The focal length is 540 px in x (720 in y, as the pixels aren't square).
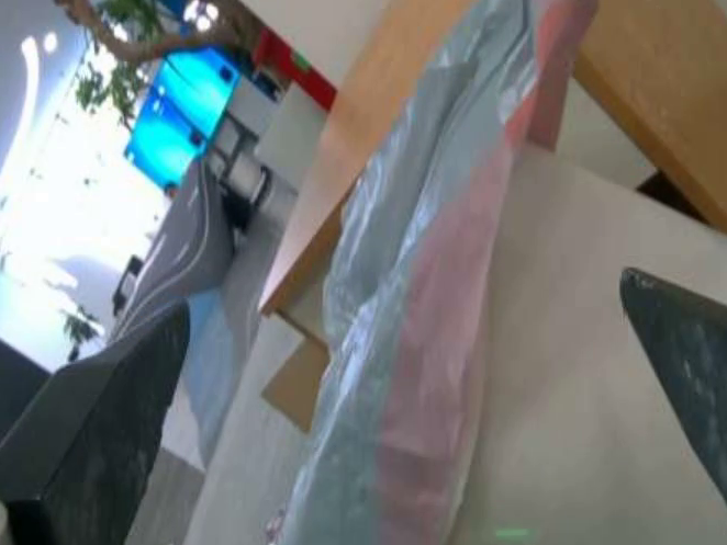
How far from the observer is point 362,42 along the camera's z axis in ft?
2.586

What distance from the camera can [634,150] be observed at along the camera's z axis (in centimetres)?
38.6

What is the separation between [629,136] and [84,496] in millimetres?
385

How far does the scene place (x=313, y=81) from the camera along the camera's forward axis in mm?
1041

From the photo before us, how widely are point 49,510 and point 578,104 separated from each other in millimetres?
374

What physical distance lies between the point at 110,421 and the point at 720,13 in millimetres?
736

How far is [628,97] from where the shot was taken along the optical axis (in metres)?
0.367

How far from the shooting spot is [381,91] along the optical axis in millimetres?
534

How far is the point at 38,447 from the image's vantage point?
7.9 cm

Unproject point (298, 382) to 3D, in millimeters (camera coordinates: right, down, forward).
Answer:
(-157, 199, 1313)

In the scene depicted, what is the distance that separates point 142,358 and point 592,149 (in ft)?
1.214

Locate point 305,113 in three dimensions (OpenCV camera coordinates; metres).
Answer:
(-0.129, -0.270, 1.210)

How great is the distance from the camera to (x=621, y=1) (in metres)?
0.430

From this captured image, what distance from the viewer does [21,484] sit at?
0.241 feet

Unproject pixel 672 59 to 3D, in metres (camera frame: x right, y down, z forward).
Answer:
(0.263, -0.136, 0.449)

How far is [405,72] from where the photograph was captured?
476 millimetres

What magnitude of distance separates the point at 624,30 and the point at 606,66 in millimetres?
66

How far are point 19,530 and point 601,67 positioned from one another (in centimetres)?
37.8
